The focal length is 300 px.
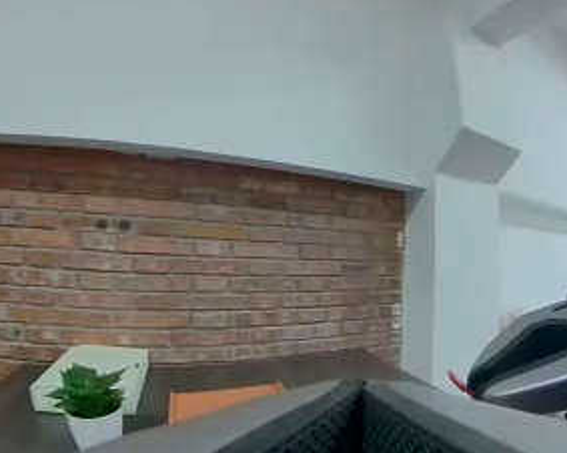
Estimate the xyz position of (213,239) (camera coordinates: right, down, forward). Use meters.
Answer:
(-0.241, 0.044, 1.060)

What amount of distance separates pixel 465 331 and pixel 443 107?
962 millimetres

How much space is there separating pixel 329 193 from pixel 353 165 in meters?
0.17

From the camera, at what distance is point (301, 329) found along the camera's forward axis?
3.665ft

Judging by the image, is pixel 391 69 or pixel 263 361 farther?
pixel 391 69

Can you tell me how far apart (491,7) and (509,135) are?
1.902ft

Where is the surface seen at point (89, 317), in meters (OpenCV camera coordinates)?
(-0.639, 0.283, 0.930)

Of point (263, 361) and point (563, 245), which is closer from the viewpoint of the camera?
point (263, 361)

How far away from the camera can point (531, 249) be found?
1592 millimetres

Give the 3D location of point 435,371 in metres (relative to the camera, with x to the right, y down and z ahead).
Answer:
(0.590, 0.598, 1.039)

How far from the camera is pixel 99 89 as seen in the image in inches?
33.93

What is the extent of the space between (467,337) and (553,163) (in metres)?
1.41

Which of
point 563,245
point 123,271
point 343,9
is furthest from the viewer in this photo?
point 563,245

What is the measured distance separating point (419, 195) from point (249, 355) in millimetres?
940

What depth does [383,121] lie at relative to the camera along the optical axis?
1.12 meters

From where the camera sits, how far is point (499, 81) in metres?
1.06

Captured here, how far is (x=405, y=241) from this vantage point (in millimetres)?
1265

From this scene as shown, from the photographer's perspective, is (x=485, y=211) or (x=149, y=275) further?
(x=485, y=211)

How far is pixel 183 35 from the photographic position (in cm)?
93.8

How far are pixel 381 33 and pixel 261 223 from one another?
967 millimetres

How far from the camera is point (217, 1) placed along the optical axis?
975 millimetres

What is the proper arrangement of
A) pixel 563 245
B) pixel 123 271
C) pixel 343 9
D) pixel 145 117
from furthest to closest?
pixel 563 245, pixel 343 9, pixel 123 271, pixel 145 117

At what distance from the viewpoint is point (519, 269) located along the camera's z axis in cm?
153.9
